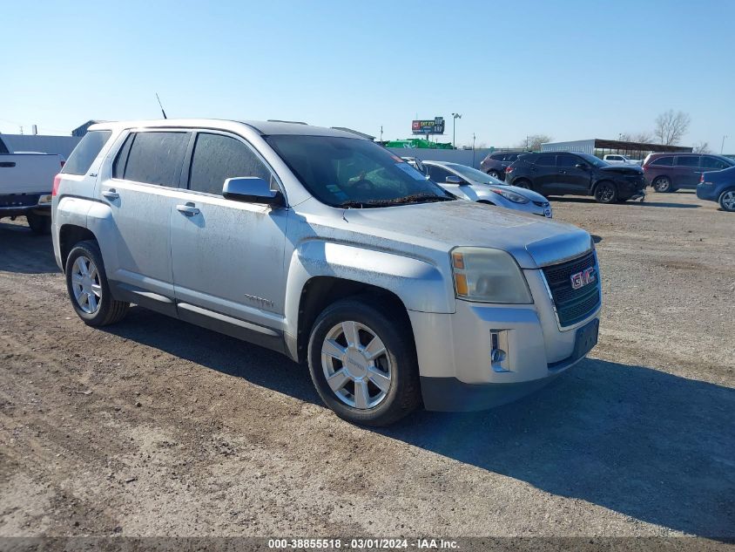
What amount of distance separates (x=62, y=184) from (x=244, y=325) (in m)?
2.89

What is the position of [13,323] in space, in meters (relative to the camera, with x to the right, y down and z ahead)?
(-3.56, 0.47, 6.19)

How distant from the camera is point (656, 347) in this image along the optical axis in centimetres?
560

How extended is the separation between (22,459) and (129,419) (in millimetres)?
677

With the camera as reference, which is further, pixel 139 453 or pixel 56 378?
pixel 56 378

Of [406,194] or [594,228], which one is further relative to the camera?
[594,228]

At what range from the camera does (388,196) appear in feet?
15.2

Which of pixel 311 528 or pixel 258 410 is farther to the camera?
pixel 258 410

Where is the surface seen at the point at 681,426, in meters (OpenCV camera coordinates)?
(2.08, 1.00, 4.07)

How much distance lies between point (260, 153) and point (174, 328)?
7.88ft

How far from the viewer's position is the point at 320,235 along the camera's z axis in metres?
4.02

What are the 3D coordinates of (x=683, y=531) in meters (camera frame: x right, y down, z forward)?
(1.53, 1.23, 2.98)

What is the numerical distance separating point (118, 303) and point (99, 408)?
181 centimetres

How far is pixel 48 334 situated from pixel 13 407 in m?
1.73

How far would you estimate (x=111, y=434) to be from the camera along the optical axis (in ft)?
12.7

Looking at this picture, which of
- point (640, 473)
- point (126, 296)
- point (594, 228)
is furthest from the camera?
point (594, 228)

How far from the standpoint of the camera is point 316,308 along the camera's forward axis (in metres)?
4.25

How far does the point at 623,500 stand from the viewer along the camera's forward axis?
322cm

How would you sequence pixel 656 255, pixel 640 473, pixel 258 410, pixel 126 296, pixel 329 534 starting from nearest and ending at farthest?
pixel 329 534
pixel 640 473
pixel 258 410
pixel 126 296
pixel 656 255

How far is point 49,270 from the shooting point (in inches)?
355

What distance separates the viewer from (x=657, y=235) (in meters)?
12.9

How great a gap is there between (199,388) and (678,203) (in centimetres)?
2081

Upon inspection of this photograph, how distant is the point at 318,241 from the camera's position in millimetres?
4031
